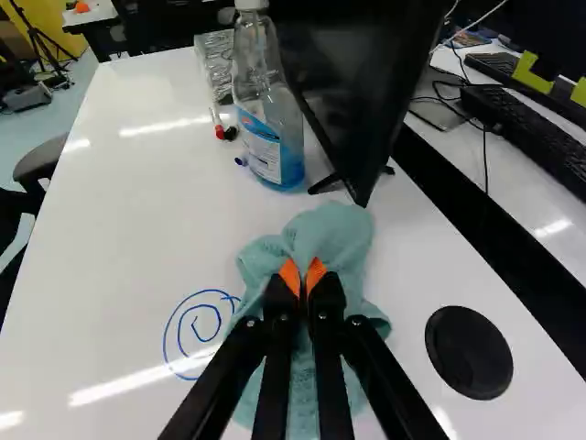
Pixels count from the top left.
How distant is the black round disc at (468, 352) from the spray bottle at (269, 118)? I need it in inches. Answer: My estimate is 13.4 in.
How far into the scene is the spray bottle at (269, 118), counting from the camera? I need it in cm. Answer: Approximately 26.6 cm.
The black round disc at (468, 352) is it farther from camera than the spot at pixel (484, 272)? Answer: No.
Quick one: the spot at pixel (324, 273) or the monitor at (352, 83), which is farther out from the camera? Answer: It would be the monitor at (352, 83).
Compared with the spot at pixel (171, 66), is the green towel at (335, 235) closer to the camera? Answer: Yes.
